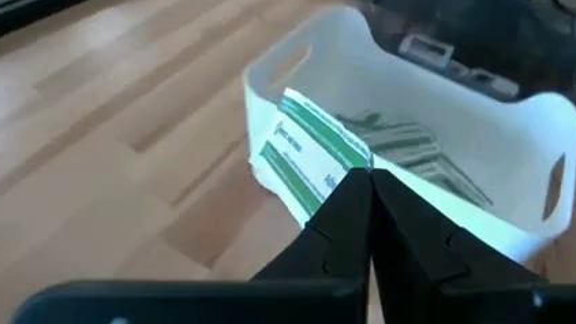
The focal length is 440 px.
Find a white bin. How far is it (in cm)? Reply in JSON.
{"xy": [505, 141], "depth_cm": 33.4}
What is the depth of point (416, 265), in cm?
6.7
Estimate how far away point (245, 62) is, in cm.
40.5
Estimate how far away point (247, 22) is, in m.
0.453
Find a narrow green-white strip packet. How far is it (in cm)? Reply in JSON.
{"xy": [306, 159], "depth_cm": 25.1}
